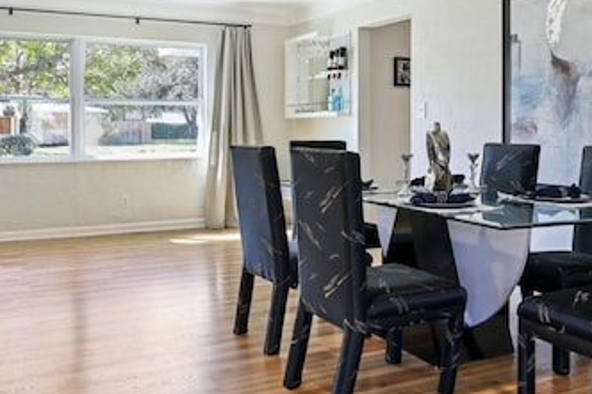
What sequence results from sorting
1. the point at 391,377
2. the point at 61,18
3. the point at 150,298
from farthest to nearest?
the point at 61,18, the point at 150,298, the point at 391,377

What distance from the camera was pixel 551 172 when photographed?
432 centimetres

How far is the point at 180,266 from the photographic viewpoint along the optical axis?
5405mm

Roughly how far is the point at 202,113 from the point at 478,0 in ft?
11.7

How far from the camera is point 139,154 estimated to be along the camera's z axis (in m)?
7.30

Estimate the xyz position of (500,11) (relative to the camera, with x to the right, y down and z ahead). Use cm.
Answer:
(142, -129, 467)

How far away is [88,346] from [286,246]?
44.1 inches

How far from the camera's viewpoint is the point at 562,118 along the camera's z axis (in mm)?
4198

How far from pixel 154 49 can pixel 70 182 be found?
1634mm

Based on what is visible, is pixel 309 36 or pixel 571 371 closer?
pixel 571 371

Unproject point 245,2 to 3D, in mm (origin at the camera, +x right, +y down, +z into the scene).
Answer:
(-534, -2056, 7223)

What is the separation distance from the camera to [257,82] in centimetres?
766

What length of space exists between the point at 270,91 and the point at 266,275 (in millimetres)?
4620

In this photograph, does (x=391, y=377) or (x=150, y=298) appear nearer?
(x=391, y=377)

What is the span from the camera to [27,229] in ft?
22.4

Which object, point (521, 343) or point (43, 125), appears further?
point (43, 125)

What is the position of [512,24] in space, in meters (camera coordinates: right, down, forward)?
(1.46, -1.16, 4.54)

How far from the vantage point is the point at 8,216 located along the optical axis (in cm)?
673

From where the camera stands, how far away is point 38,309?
13.8 ft

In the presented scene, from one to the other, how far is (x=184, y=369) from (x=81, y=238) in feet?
13.5

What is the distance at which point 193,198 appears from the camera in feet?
24.5

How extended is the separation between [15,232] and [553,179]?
498 centimetres

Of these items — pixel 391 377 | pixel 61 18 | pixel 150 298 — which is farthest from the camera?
pixel 61 18
